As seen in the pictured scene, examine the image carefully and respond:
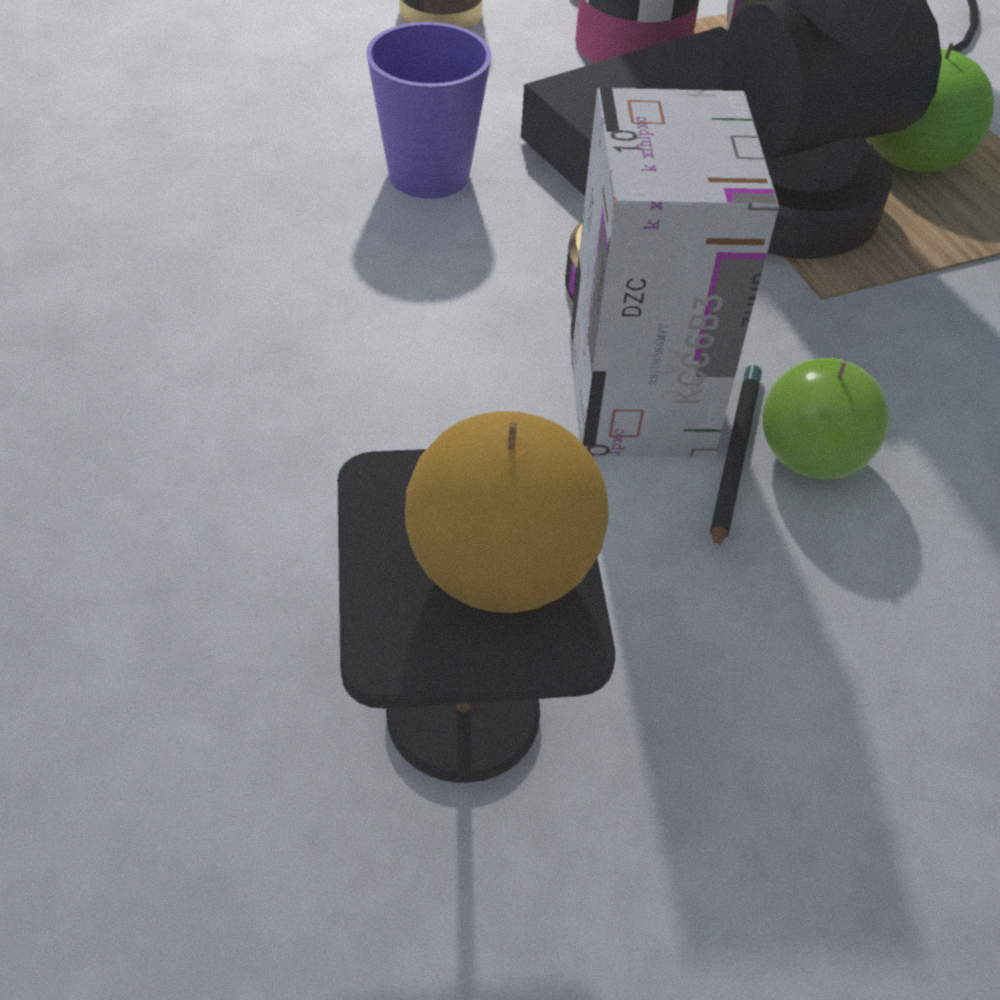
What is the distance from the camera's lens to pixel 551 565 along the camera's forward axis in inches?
15.51

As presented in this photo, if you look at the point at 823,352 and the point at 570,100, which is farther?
the point at 570,100

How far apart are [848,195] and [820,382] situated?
7.71 inches

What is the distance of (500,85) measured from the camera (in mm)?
875

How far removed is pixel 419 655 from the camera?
1.374ft

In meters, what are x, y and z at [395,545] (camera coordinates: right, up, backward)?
(-0.039, -0.017, -0.450)

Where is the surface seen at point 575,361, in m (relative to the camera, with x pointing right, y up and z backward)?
(0.041, 0.076, -0.664)

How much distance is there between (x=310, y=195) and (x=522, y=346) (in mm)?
193

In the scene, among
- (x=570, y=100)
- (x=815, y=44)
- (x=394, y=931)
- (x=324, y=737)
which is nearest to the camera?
(x=394, y=931)

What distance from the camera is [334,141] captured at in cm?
81.9

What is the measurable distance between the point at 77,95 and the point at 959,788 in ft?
2.340

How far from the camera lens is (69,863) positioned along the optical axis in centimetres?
48.0

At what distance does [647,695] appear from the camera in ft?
1.779

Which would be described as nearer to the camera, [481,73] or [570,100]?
[481,73]

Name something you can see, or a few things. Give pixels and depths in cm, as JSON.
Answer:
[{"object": "box", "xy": [666, 268], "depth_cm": 54.5}]

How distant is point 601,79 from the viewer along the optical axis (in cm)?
80.2

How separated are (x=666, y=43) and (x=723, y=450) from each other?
0.347 meters

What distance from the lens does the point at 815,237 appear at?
73.5 cm
